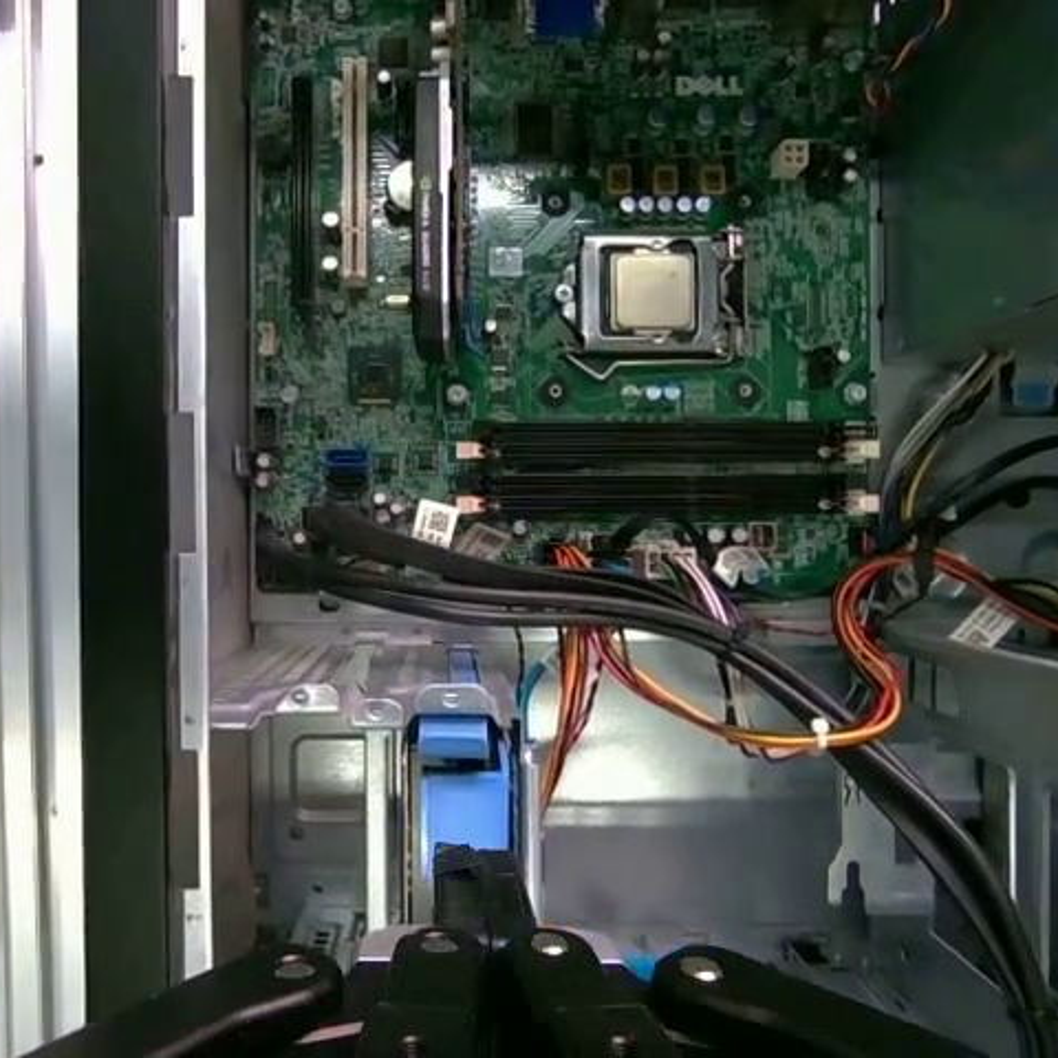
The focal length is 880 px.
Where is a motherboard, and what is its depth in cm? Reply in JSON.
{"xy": [565, 230], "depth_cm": 34.3}
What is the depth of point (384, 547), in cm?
27.8
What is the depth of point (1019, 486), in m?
0.349
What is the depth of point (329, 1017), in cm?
10.1
